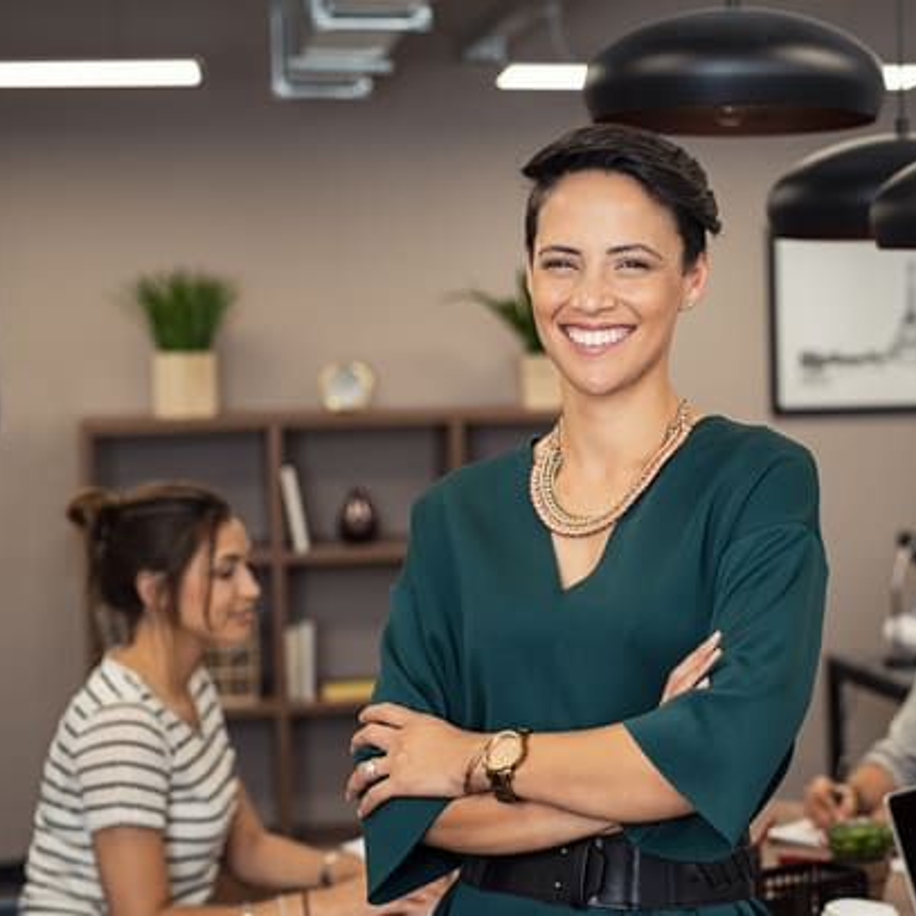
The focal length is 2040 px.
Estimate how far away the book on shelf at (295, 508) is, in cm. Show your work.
Edges: (287, 464), (303, 554)
Real span ≈ 31.4 cm
Span in pixels = √((303 − 287)² + (554 − 464)²) = 91 px
Depth = focal length × real span / span in pixels = 2040 × 31.4 / 91 = 703.9 cm
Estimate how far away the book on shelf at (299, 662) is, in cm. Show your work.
Edges: (301, 619), (301, 704)
Real span ≈ 29.3 cm
Span in pixels = 704 − 619 = 85 px
Depth = focal length × real span / span in pixels = 2040 × 29.3 / 85 = 703.2 cm
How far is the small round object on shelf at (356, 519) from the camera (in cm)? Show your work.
Edges: (358, 487), (358, 544)
Real span ≈ 19.9 cm
Span in pixels = 544 − 487 = 57 px
Depth = focal length × real span / span in pixels = 2040 × 19.9 / 57 = 712.2 cm
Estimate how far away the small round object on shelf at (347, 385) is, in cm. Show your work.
Edges: (318, 385), (376, 385)
Real span ≈ 20.3 cm
Span in pixels = 376 − 318 = 58 px
Depth = focal length × real span / span in pixels = 2040 × 20.3 / 58 = 714.0 cm
